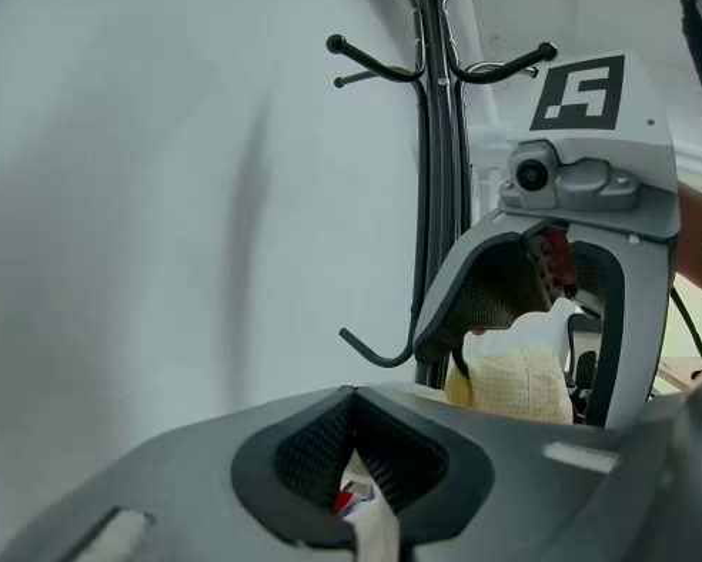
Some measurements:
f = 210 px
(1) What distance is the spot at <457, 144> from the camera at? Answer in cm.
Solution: Roughly 18.6 cm.
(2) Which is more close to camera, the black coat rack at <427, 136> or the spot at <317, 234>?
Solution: The black coat rack at <427, 136>.
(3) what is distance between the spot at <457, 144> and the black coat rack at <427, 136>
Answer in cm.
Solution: Roughly 3.3 cm.
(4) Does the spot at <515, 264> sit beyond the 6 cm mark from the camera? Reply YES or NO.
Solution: YES.
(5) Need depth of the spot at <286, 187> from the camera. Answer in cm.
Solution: Roughly 48.7 cm.
